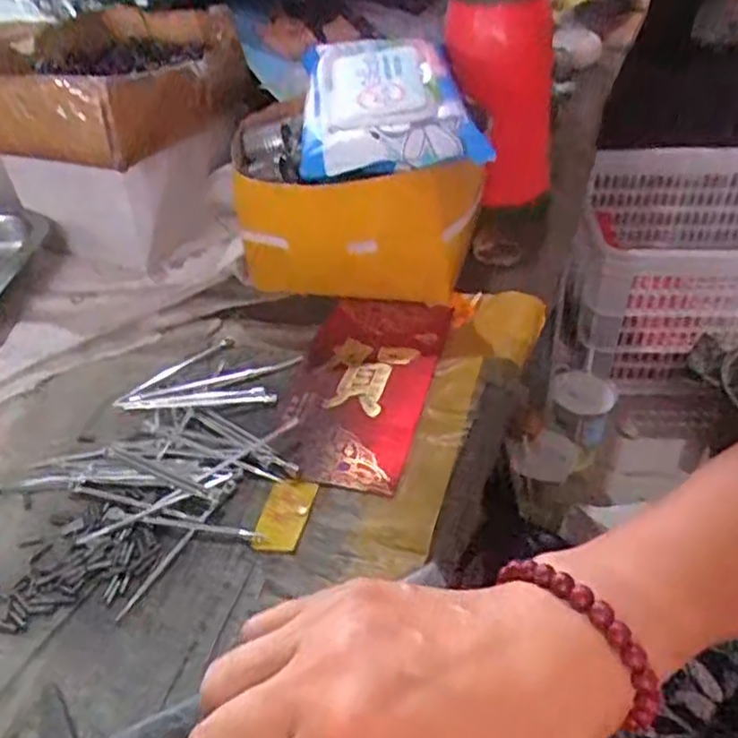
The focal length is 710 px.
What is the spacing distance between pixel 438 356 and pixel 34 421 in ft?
0.855

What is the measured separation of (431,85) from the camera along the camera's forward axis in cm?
44.5

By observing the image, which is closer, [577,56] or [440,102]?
[440,102]

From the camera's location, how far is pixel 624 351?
1234 millimetres

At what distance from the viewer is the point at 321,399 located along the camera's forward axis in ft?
1.383

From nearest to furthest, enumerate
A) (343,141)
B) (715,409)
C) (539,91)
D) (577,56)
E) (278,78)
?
1. (343,141)
2. (539,91)
3. (278,78)
4. (577,56)
5. (715,409)

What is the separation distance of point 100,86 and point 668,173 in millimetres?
1583

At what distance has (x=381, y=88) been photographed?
0.443m

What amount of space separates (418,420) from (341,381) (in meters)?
0.056

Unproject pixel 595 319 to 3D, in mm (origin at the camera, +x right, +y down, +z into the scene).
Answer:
(375, -82, 1171)

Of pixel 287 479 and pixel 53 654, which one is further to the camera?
pixel 287 479

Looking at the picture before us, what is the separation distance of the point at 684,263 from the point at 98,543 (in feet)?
3.512

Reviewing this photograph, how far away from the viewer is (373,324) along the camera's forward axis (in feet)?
1.554

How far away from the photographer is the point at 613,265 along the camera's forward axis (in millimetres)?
1150

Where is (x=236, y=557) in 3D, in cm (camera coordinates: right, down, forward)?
(-6.6, 9.4, 35.2)

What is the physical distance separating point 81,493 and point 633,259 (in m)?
0.985

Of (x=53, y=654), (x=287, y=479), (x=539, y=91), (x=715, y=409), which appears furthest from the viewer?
(x=715, y=409)

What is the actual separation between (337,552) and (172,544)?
0.278 feet

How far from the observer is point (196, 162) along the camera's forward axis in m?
0.570

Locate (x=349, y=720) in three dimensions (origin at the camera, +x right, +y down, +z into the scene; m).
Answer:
(-0.005, 0.097, 0.195)

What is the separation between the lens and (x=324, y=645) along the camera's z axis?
22.3 centimetres

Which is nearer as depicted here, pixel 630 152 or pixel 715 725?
pixel 715 725

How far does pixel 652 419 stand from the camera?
122.1cm
